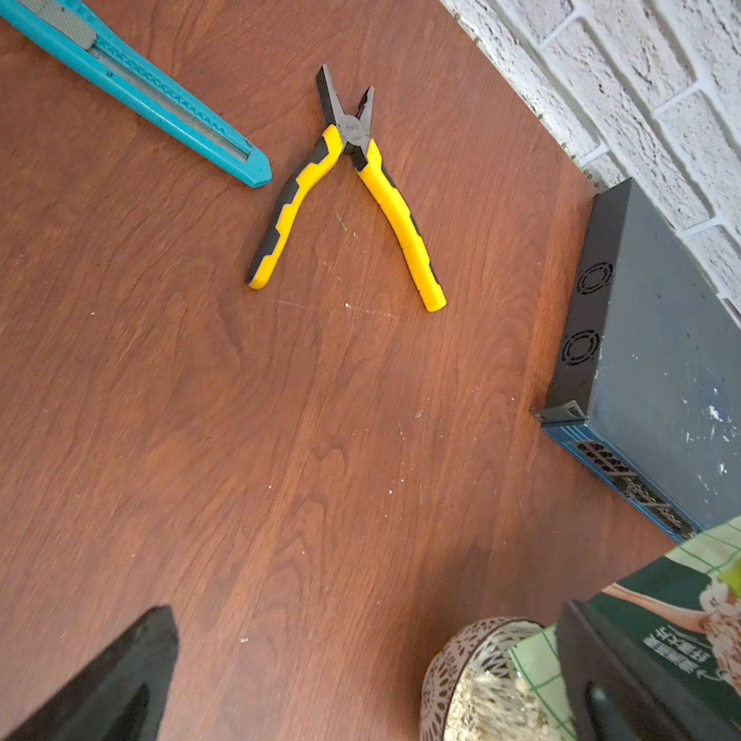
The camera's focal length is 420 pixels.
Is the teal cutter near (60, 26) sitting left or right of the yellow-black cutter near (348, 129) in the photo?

left

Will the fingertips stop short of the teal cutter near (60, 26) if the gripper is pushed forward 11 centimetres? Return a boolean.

true

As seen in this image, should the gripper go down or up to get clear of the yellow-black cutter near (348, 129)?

down

